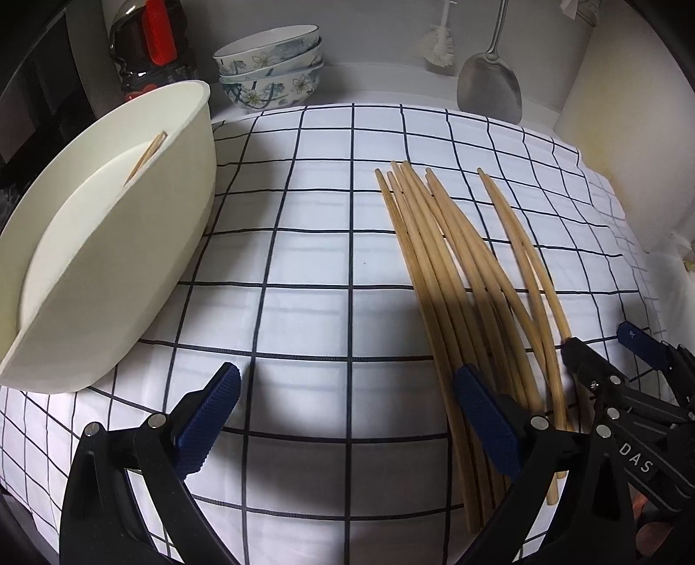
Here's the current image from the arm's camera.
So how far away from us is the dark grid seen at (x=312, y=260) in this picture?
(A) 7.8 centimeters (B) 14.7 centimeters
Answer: B
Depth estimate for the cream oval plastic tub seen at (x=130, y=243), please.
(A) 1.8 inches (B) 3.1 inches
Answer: B
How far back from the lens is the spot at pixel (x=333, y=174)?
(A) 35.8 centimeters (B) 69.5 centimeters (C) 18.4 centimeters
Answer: C
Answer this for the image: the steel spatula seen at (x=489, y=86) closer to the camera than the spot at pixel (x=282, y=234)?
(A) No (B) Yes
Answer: A
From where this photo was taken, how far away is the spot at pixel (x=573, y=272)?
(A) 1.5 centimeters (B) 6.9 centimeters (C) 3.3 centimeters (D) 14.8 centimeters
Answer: D
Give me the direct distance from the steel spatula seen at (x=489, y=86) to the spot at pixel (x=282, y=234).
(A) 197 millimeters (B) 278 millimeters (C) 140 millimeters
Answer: B
